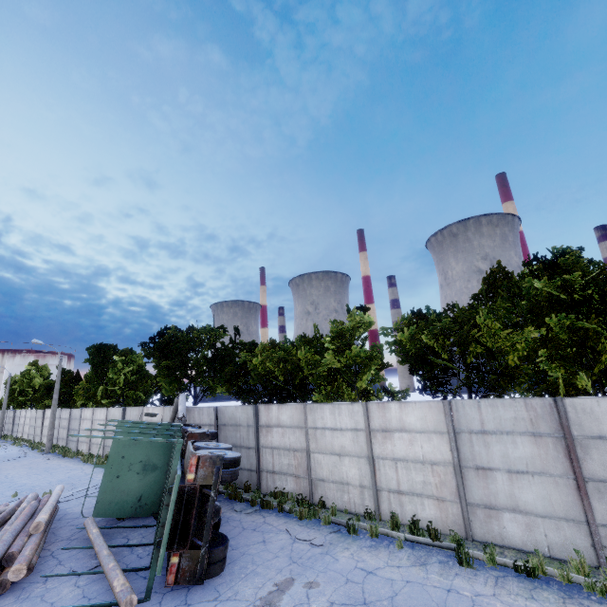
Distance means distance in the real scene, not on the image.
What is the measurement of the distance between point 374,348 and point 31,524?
13.4m

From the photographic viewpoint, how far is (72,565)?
8.59 metres

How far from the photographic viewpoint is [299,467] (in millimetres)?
12344

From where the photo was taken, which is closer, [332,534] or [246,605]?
[246,605]

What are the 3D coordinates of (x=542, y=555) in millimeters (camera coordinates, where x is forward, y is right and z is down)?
(7527, 5940, 6245)

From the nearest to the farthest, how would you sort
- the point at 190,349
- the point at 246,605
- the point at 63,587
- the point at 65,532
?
the point at 246,605 < the point at 63,587 < the point at 65,532 < the point at 190,349

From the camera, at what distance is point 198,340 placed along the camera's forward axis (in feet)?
84.1

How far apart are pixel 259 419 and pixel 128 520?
5.90 m

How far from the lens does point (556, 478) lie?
25.3 ft

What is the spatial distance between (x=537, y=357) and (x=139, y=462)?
50.1 ft

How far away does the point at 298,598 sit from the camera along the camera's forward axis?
6637 mm

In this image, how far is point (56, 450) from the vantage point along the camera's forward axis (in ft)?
91.5

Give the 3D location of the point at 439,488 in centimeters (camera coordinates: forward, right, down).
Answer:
(914, 410, 558)

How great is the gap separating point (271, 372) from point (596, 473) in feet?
38.7

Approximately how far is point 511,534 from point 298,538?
5.81m

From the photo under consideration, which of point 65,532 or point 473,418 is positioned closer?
point 473,418

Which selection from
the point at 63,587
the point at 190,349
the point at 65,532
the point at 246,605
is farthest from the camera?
the point at 190,349

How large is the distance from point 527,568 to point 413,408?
4300mm

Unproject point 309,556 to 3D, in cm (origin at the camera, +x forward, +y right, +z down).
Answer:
(826, 17, 688)

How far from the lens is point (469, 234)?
262 ft

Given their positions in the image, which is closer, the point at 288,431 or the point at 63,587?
the point at 63,587

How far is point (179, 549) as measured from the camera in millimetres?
7258

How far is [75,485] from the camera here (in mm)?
16734
